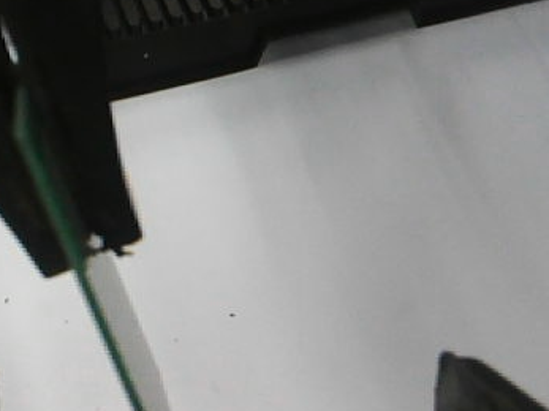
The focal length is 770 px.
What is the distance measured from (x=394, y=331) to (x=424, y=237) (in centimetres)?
4.4

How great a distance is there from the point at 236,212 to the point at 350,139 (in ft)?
0.208

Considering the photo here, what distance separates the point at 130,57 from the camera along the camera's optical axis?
0.335m

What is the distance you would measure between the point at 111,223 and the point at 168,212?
20.8cm

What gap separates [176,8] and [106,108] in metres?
0.233

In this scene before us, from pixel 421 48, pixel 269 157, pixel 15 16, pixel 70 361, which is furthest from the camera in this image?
pixel 421 48

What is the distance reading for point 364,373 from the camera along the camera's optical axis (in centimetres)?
30.4

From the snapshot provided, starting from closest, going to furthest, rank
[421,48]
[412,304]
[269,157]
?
[412,304] < [269,157] < [421,48]

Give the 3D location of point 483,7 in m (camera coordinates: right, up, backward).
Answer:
(0.101, 0.097, -0.390)

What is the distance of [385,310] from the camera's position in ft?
1.038

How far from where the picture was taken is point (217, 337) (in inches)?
11.91

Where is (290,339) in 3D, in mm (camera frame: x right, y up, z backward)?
(6, -53, -306)

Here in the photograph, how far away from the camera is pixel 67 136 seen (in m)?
0.105

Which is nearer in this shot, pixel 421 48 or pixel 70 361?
pixel 70 361

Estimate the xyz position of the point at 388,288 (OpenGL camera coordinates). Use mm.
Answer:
(46, -34, -321)

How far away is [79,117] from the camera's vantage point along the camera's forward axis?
0.341 ft

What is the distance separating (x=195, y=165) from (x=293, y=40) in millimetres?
82

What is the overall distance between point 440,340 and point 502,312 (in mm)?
29

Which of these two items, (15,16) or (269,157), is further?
(269,157)

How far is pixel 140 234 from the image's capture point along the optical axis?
120 mm

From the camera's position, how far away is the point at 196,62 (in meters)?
0.353

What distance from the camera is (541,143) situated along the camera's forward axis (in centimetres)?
36.0

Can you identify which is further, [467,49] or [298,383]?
[467,49]
